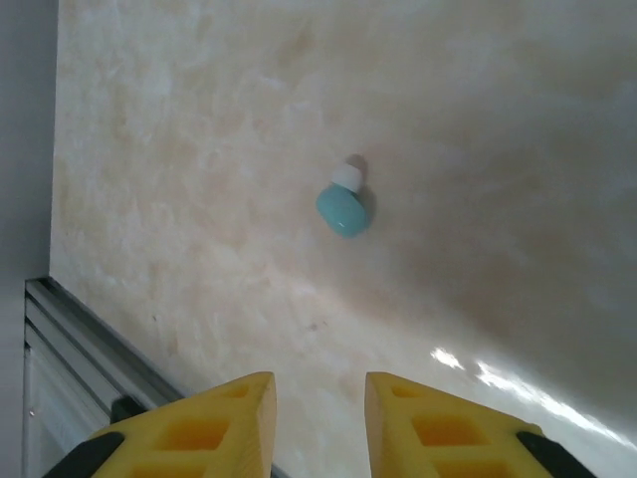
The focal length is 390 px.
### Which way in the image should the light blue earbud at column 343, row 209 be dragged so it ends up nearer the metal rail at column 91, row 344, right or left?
left

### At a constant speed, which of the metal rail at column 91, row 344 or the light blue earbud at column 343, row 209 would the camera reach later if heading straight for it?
the metal rail

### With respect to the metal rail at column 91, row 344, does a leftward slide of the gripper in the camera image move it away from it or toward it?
toward it

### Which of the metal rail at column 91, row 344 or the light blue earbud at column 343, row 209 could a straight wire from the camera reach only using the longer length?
the metal rail

